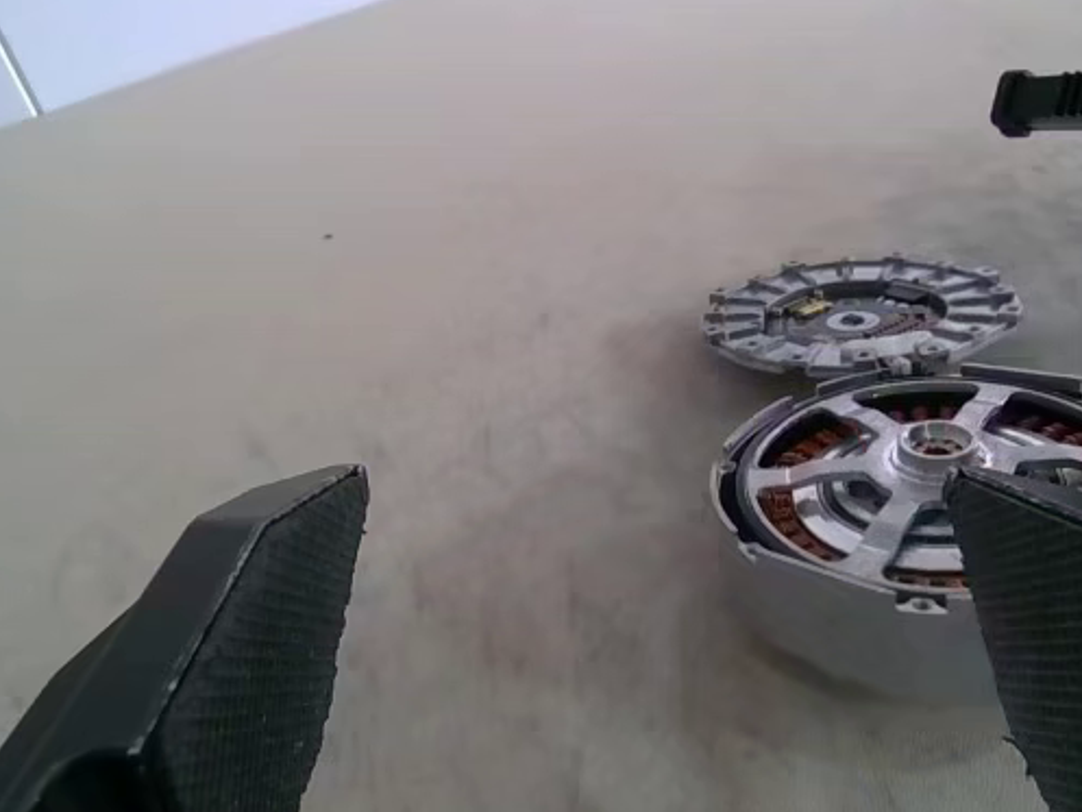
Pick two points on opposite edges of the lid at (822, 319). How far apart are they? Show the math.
Physical span: about 8.7 cm
Edges: (703, 327), (1021, 308)
Span in pixels = sqrt((1021 - 703)^2 + (327 - 308)^2) = 319 px
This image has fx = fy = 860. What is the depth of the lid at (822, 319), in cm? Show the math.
Distance = focal length * physical span / span in pixels = 860 * 8.7 / 319 = 23.5 cm
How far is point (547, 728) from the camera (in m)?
0.167
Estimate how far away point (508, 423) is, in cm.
24.3
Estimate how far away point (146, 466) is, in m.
0.246
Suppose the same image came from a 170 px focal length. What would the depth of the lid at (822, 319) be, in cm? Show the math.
Distance = focal length * physical span / span in pixels = 170 * 8.7 / 319 = 4.6 cm
